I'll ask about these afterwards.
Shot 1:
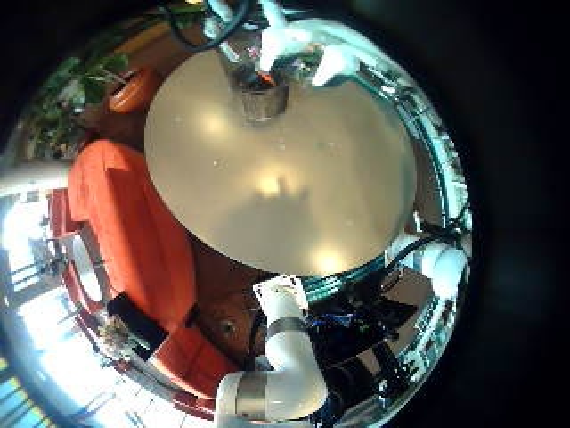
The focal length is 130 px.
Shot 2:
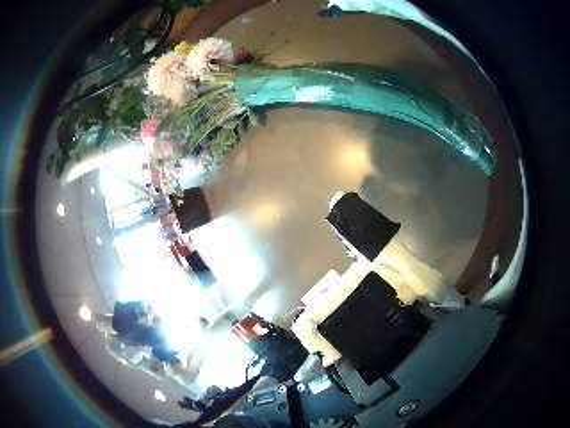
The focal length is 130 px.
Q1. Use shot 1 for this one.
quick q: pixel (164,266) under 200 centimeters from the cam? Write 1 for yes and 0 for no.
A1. 1

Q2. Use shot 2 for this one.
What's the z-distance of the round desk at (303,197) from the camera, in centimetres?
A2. 16.3

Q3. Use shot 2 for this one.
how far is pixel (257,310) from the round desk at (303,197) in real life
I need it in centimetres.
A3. 46.9

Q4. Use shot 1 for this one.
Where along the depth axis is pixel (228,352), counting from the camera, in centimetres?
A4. 132.3

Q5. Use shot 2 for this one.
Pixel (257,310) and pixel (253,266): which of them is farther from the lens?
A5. pixel (257,310)

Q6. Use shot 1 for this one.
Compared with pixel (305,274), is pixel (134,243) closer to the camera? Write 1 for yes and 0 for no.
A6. 0

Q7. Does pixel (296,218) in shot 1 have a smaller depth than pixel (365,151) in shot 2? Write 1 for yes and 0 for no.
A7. 0

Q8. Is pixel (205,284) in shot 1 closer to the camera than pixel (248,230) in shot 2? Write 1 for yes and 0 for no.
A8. 0

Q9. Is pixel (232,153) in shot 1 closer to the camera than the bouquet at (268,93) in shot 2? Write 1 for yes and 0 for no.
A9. 0

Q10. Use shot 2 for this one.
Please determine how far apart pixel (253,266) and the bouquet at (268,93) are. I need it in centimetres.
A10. 31.1

